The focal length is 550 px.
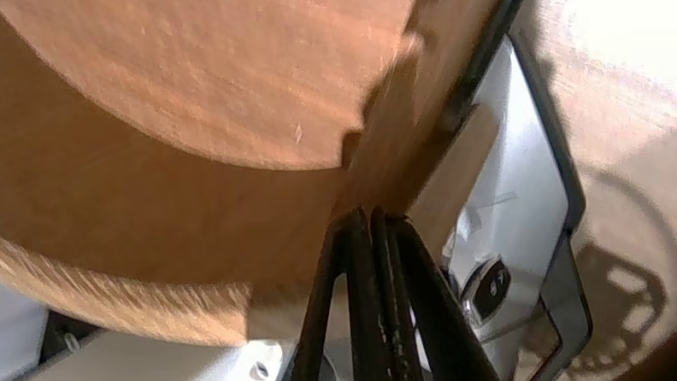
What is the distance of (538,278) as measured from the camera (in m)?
0.492

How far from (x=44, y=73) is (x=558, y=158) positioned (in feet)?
1.235

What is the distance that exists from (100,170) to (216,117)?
0.173ft

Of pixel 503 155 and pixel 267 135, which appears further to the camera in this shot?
pixel 503 155

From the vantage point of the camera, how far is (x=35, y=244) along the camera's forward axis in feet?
0.595

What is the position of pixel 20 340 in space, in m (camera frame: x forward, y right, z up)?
(0.322, -0.197, -0.093)

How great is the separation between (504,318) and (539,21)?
0.333 metres

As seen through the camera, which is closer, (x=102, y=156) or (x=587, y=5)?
(x=102, y=156)

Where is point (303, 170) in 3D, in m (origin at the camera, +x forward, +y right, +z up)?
(0.227, -0.015, 0.008)

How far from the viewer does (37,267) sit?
17.7 cm

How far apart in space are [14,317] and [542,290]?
16.66 inches

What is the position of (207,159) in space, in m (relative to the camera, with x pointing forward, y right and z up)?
(0.237, -0.057, 0.013)

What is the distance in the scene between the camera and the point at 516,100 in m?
0.419

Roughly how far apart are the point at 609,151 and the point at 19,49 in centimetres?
61.6

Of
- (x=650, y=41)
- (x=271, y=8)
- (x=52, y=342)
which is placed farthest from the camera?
(x=650, y=41)

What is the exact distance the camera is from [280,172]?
227 mm

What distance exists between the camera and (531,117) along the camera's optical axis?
429 mm

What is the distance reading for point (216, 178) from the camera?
22.7cm

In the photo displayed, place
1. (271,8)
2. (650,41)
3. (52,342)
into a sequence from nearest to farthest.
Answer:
(271,8) → (52,342) → (650,41)

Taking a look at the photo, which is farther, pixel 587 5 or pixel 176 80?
pixel 587 5

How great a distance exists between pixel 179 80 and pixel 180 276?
0.098m

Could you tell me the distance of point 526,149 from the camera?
0.436 metres

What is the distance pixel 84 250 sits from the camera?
0.184m
